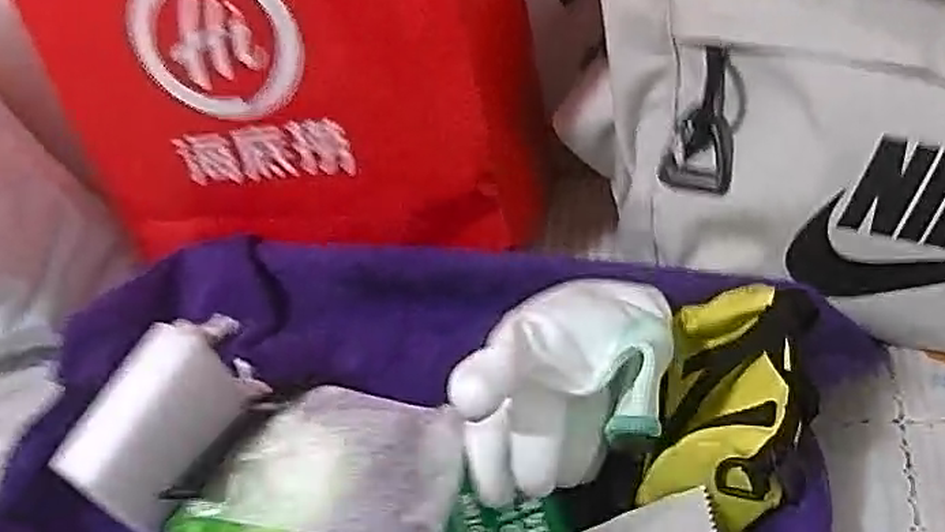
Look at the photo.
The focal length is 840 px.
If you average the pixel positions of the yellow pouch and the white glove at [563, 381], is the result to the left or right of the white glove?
right

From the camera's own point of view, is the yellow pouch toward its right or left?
right

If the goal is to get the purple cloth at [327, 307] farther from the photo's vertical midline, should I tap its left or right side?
right

